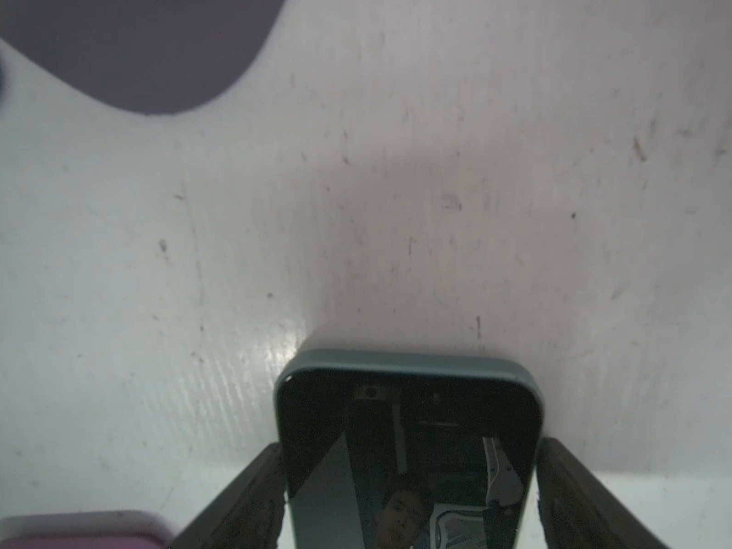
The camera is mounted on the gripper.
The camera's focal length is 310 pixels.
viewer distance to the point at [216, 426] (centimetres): 10.1
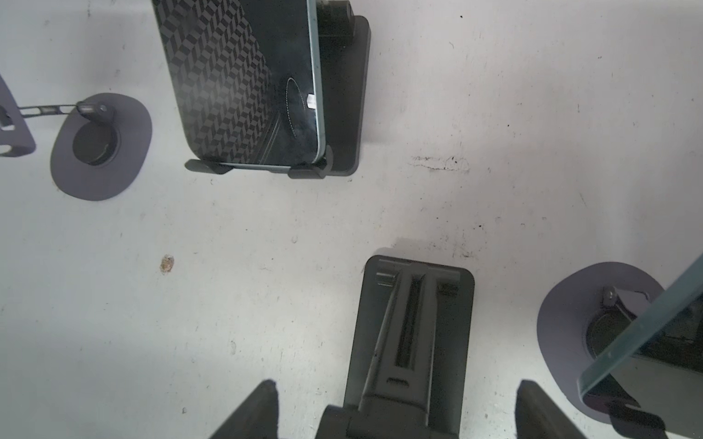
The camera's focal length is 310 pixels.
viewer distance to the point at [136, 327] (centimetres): 23.4
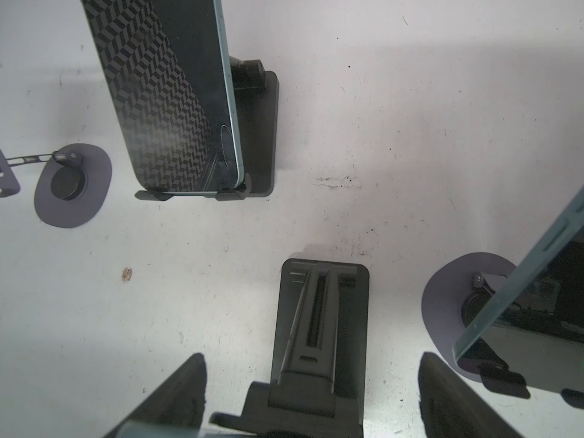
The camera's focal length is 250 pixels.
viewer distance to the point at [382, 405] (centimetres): 16.7
